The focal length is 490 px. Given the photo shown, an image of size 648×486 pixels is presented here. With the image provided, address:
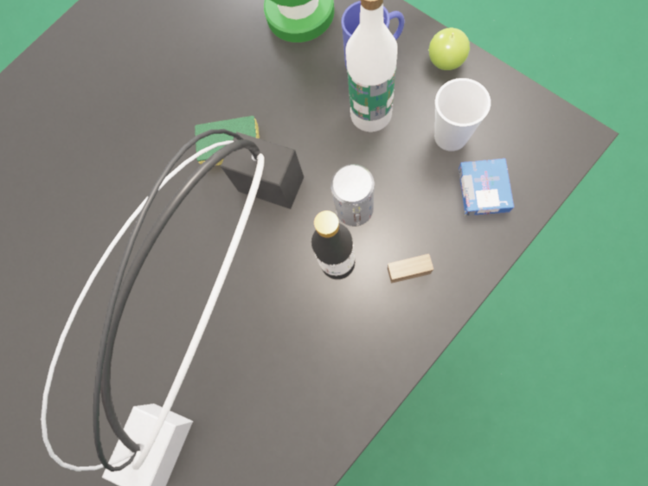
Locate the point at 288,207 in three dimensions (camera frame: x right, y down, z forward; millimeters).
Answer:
(-63, -62, 861)

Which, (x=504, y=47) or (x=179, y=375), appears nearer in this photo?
(x=179, y=375)

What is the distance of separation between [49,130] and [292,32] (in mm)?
520

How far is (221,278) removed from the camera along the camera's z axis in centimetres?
62.3

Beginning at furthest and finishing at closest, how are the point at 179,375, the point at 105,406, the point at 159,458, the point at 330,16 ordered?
1. the point at 330,16
2. the point at 159,458
3. the point at 105,406
4. the point at 179,375

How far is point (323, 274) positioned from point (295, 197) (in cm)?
14.9

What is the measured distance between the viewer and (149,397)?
2.637 ft

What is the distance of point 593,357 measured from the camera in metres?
1.470

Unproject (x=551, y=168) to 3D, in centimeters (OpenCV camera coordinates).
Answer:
(39.3, -12.9, 84.3)

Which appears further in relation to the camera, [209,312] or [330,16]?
[330,16]

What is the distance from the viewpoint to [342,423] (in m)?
0.767

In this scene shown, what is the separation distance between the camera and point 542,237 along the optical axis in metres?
1.576

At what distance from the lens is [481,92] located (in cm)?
77.6

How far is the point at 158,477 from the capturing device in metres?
0.721

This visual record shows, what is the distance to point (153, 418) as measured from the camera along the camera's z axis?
2.366 feet

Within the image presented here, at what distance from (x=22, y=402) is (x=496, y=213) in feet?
2.847

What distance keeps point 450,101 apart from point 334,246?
1.160ft

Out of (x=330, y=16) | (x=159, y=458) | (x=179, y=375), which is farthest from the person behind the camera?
(x=330, y=16)

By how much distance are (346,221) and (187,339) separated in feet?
1.103

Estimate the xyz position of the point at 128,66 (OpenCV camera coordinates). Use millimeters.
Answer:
(-399, -361, 980)

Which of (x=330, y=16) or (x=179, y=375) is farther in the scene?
(x=330, y=16)

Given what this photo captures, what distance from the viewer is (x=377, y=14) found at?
635 millimetres

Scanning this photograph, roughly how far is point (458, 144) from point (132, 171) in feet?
1.970
